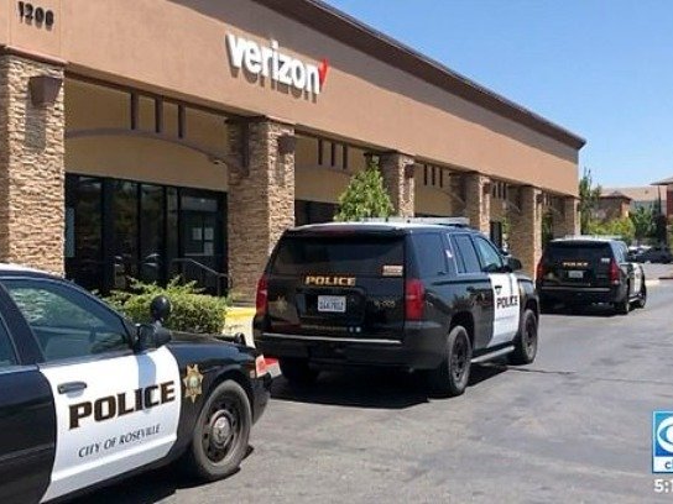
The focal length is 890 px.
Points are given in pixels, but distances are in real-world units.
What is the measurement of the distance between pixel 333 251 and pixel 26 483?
17.3ft

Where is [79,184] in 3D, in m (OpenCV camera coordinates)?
(-4.91, -1.29, 16.87)

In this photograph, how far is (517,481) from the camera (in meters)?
6.31

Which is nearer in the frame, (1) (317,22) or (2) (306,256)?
(2) (306,256)

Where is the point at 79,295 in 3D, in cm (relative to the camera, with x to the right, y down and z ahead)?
(-154, 26, 528)

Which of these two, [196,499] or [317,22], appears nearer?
[196,499]

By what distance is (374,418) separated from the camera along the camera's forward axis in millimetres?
8452

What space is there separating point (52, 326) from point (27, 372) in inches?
21.4

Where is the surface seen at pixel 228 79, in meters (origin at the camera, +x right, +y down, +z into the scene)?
(-2.05, -3.26, 16.76)

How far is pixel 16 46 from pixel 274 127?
6969 mm

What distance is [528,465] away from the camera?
677 centimetres

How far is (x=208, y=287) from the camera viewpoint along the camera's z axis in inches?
811

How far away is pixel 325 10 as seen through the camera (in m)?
19.5

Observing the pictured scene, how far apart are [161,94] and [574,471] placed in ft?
36.8

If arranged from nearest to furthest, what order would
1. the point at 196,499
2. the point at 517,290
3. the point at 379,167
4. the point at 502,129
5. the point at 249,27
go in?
the point at 196,499, the point at 517,290, the point at 249,27, the point at 379,167, the point at 502,129

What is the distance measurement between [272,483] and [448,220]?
19.4ft

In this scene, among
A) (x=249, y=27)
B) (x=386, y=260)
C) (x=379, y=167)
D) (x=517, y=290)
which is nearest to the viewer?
(x=386, y=260)

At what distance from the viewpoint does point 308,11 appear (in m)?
19.1

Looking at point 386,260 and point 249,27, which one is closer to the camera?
point 386,260

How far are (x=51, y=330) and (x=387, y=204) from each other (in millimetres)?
15084

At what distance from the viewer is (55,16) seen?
41.5 feet

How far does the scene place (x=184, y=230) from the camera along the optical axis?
19967 millimetres

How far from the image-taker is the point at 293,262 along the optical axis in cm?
943
